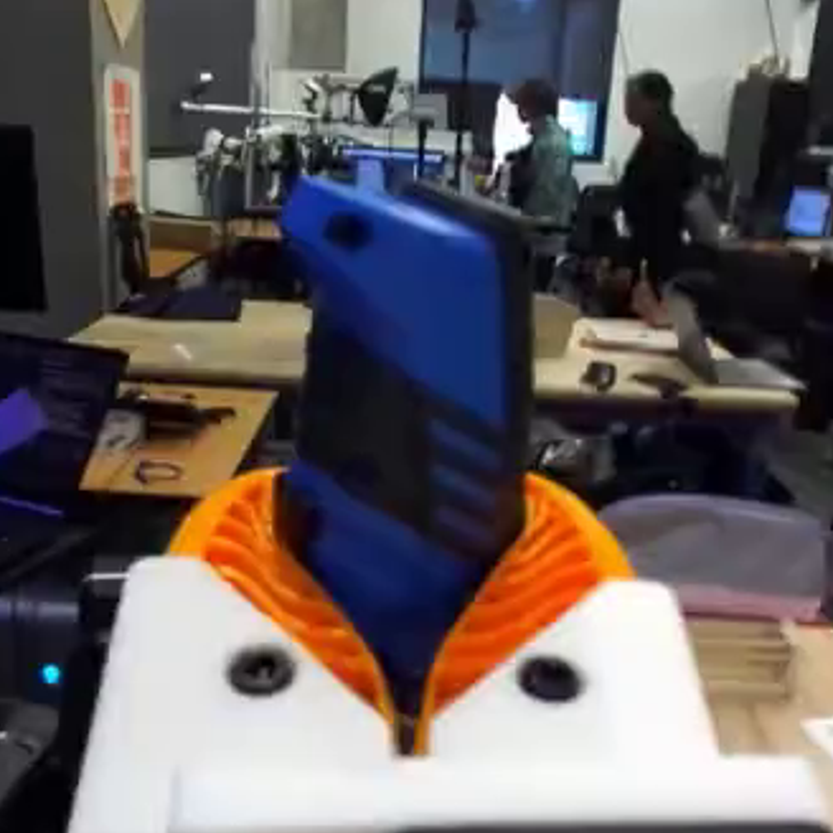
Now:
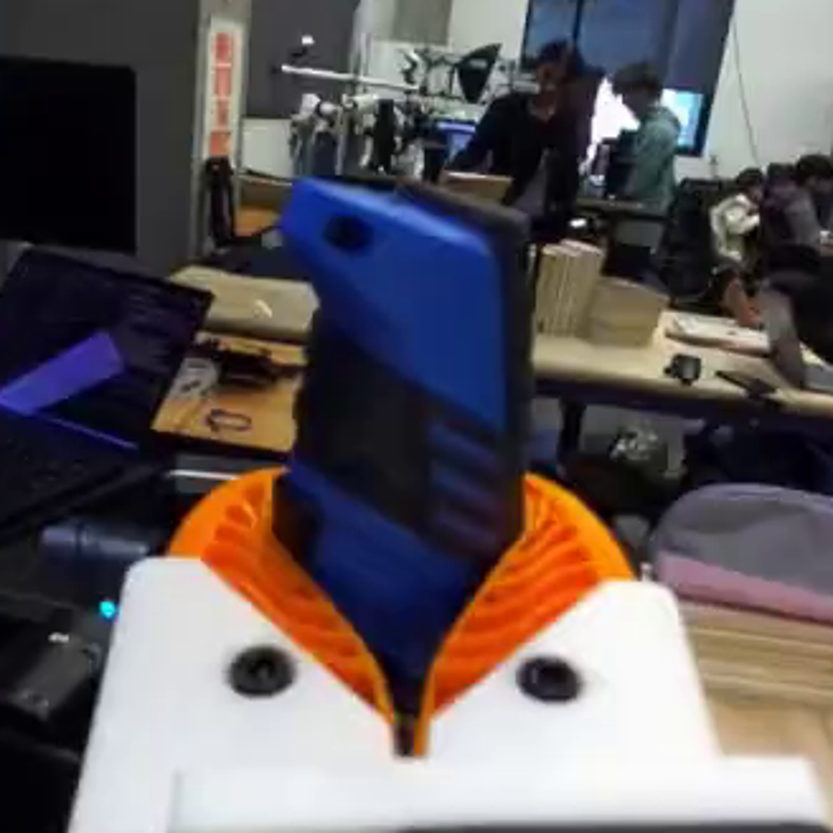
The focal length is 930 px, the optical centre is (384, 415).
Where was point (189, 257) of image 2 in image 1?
[103, 307]
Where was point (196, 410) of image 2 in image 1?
[124, 464]
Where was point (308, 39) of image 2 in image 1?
[207, 75]
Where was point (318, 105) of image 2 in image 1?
[222, 140]
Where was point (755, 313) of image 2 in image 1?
[663, 314]
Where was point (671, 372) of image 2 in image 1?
[588, 379]
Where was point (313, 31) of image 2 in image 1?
[211, 67]
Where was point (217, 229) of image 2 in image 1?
[130, 275]
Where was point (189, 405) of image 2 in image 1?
[116, 460]
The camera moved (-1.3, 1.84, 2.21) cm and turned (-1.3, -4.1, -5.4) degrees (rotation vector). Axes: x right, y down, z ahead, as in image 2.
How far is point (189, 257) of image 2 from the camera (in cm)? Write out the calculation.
Same point in image 1: (103, 307)
Lens distortion: small
Without the rotation = (103, 307) rotated by (1.3, 4.1, 5.4) degrees = (185, 265)
Parallax in y = 265 - 257 = 8 px, too small to triangulate
Depth: about 278.0 cm
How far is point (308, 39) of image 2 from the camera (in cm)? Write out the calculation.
Same point in image 1: (207, 75)
Lens distortion: small
Without the rotation = (207, 75) rotated by (1.3, 4.1, 5.4) degrees = (307, 42)
Parallax in y = 42 - 39 = 3 px, too small to triangulate
Depth: about 439.2 cm
